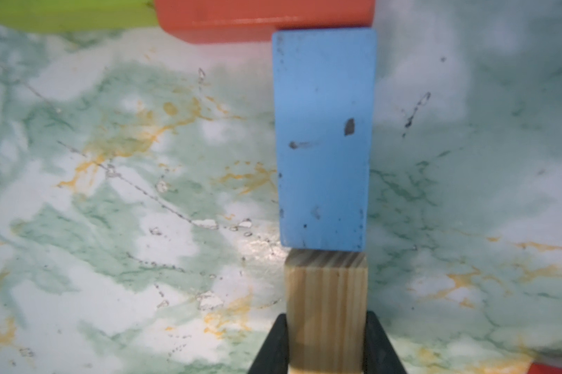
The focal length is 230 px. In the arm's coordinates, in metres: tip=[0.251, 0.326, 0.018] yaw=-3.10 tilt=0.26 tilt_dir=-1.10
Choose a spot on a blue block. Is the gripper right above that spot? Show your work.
Blue block: at (324, 134)
Spot straight below the gripper: (317, 326)
Offset right in the picture ≈ 0.003 m
Offset up in the picture ≈ 0.071 m
Picture right, in the arm's axes = (cos(yaw), sin(yaw)) = (cos(-3.10), sin(-3.10)) = (-0.999, -0.042)
Picture up, in the arm's axes = (-sin(yaw), cos(yaw)) = (0.042, -0.999)
Move = offset right × picture right + offset up × picture up = 0.003 × (-0.999, -0.042) + 0.071 × (0.042, -0.999) = (0.000, -0.071) m
Goal = tip + move = (0.251, 0.326) + (0.000, -0.071) = (0.251, 0.255) m
Length of the move = √(0.000² + (-0.071)²) = 0.071 m
Lined up (within 0.02 m)? 0.071 ≥ 0.02, so no
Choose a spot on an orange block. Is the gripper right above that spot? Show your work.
Orange block: at (258, 11)
Spot straight below the gripper: (317, 326)
Offset right in the picture ≈ -0.016 m
Offset up in the picture ≈ 0.102 m
Picture right, in the arm's axes = (cos(yaw), sin(yaw)) = (cos(-3.10), sin(-3.10)) = (-0.999, -0.042)
Picture up, in the arm's axes = (-sin(yaw), cos(yaw)) = (0.042, -0.999)
Move = offset right × picture right + offset up × picture up = -0.016 × (-0.999, -0.042) + 0.102 × (0.042, -0.999) = (0.020, -0.101) m
Goal = tip + move = (0.251, 0.326) + (0.020, -0.101) = (0.271, 0.225) m
Length of the move = √(0.020² + (-0.101)²) = 0.103 m
Lined up (within 0.02 m)? 0.103 ≥ 0.02, so no
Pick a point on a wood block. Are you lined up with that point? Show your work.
Wood block: at (325, 293)
Spot straight below the gripper: (317, 326)
Offset right in the picture ≈ 0.004 m
Offset up in the picture ≈ 0.022 m
Picture right, in the arm's axes = (cos(yaw), sin(yaw)) = (cos(-3.10), sin(-3.10)) = (-0.999, -0.042)
Picture up, in the arm's axes = (-sin(yaw), cos(yaw)) = (0.042, -0.999)
Move = offset right × picture right + offset up × picture up = 0.004 × (-0.999, -0.042) + 0.022 × (0.042, -0.999) = (-0.003, -0.022) m
Goal = tip + move = (0.251, 0.326) + (-0.003, -0.022) = (0.248, 0.304) m
Length of the move = √((-0.003)² + (-0.022)²) = 0.022 m
Lined up (within 0.02 m)? 0.022 ≥ 0.02, so no
